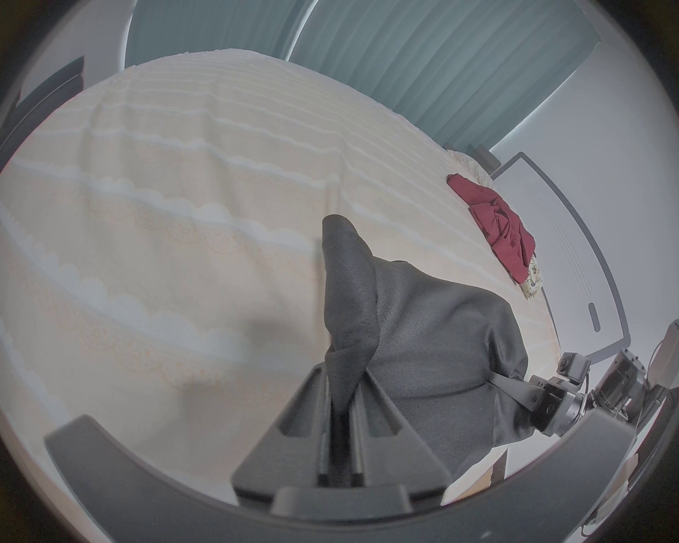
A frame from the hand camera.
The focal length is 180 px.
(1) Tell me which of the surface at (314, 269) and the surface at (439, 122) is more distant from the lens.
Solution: The surface at (439, 122)
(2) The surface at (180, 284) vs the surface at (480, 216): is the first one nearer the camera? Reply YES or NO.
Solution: YES
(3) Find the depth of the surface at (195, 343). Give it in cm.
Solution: 7.3 cm
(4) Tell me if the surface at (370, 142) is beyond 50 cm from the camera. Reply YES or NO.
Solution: NO
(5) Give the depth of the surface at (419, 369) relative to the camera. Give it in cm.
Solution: 12.5 cm
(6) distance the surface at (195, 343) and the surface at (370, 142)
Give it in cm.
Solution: 39.9 cm
